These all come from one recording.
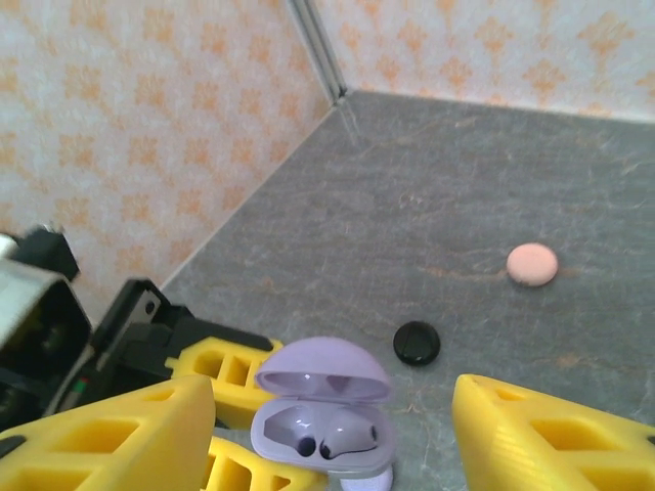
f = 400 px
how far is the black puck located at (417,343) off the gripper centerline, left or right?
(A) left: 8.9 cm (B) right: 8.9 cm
B
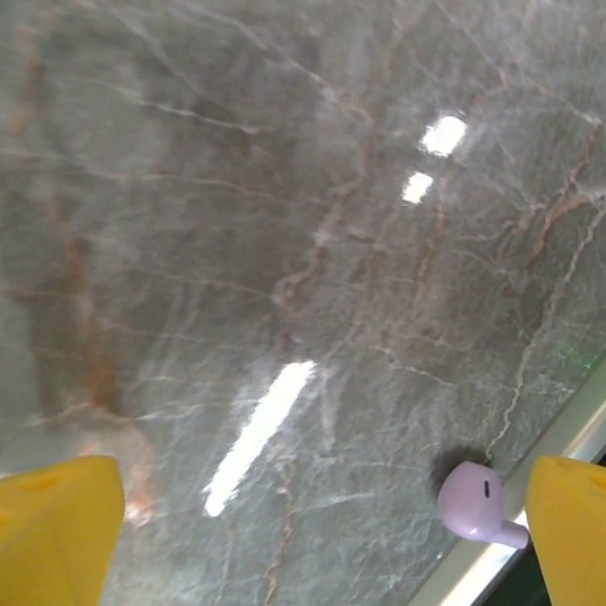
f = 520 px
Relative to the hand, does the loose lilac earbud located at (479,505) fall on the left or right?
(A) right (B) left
A
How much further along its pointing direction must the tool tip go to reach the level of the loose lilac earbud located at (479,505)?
1.2 cm
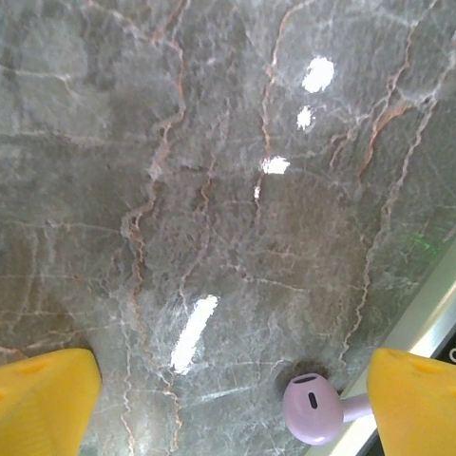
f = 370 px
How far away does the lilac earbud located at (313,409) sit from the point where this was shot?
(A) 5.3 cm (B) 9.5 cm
B
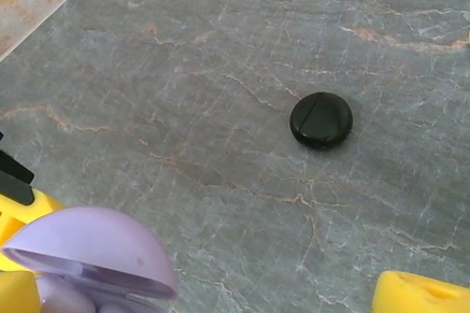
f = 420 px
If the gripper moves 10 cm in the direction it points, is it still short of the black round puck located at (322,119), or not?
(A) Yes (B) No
A
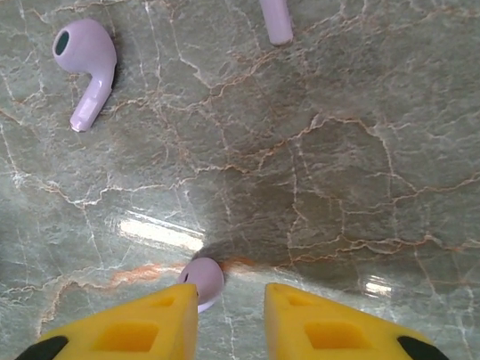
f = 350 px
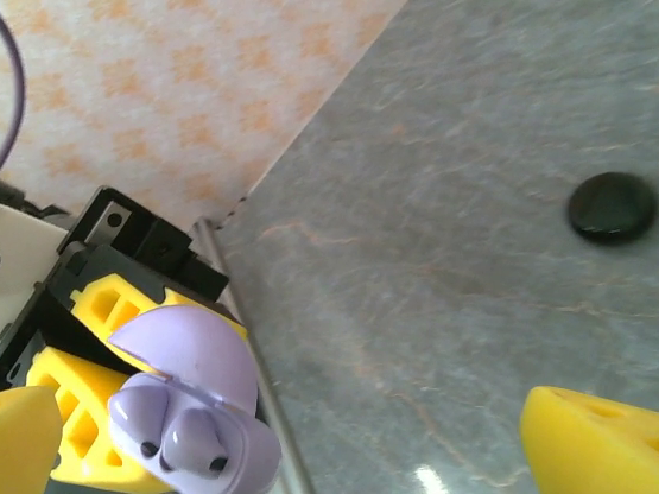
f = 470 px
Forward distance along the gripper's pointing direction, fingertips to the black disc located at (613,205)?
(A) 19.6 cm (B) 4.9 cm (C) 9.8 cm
A
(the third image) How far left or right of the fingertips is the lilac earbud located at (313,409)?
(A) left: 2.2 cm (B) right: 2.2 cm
B
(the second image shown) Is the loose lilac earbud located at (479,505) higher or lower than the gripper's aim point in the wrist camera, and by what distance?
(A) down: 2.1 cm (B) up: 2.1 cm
A
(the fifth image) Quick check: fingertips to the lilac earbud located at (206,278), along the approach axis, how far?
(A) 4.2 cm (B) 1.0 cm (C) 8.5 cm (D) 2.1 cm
B
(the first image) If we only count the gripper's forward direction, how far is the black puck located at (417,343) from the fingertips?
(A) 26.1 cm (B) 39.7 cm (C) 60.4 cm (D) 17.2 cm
A
